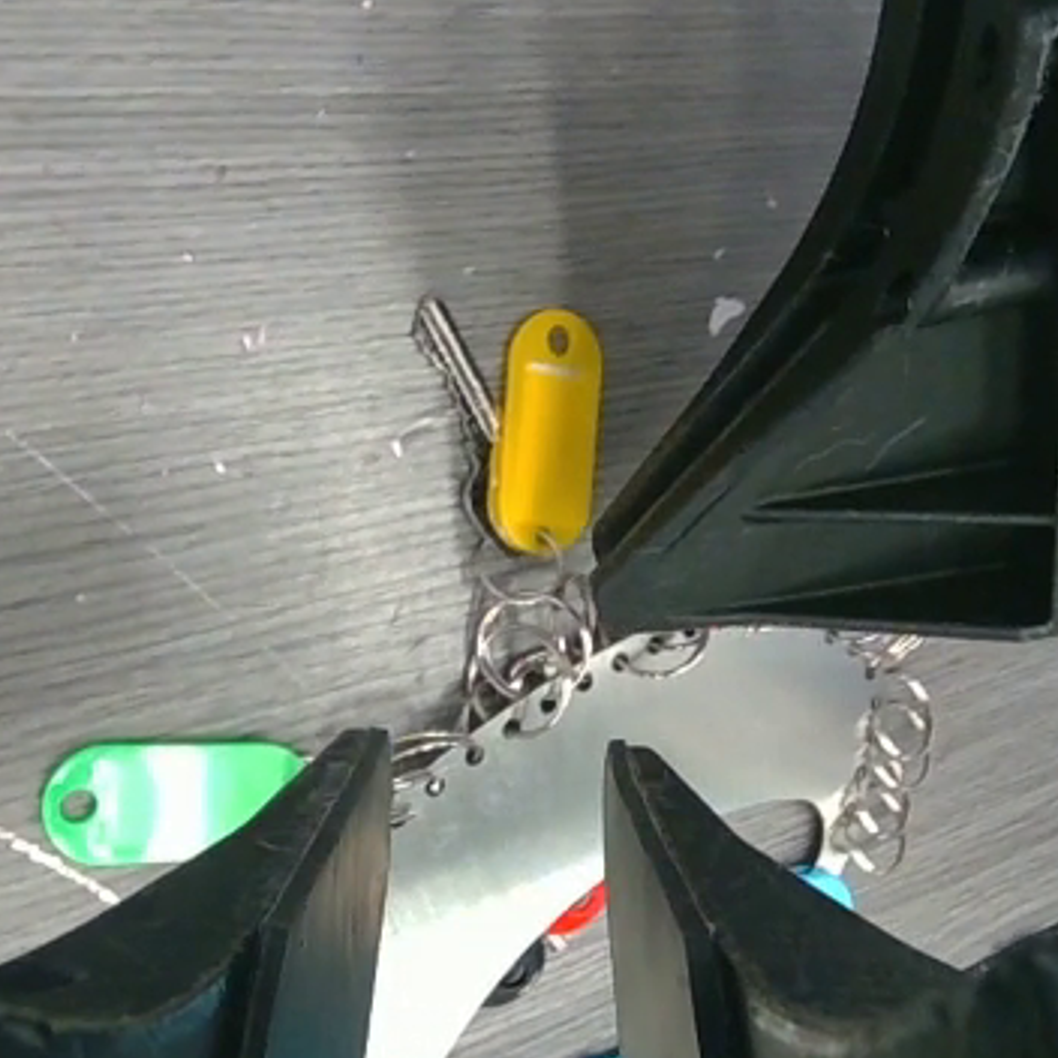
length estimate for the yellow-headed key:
1.9 in
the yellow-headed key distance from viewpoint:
9.2 in
